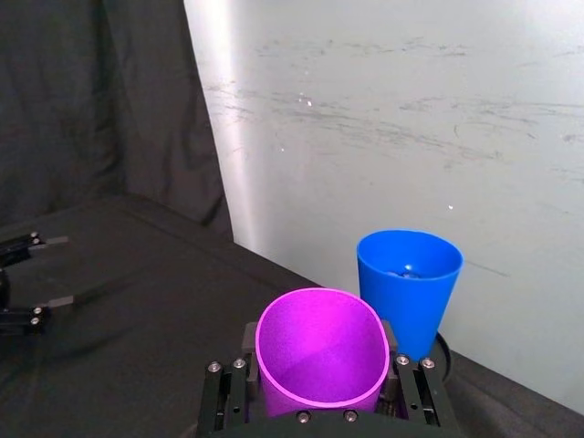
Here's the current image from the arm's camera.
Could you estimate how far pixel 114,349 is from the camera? about 38.7 cm
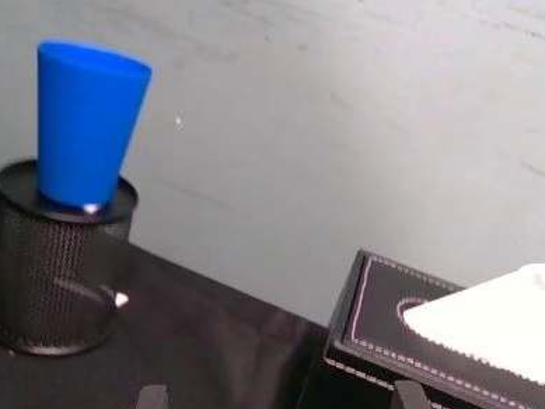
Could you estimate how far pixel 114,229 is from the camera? about 31.2 cm
